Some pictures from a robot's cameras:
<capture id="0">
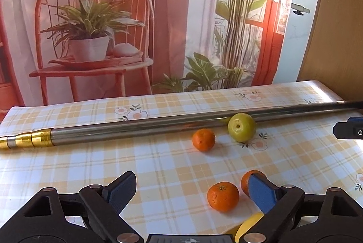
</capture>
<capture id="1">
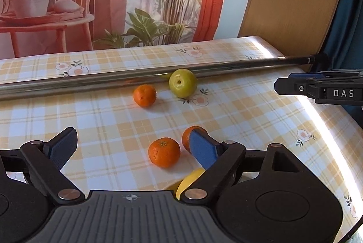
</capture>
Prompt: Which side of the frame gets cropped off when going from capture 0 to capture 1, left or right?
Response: left

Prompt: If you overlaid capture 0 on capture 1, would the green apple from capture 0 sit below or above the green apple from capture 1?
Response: below

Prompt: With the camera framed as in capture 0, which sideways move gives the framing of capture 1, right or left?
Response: right

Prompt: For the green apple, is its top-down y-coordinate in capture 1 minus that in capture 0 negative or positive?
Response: negative

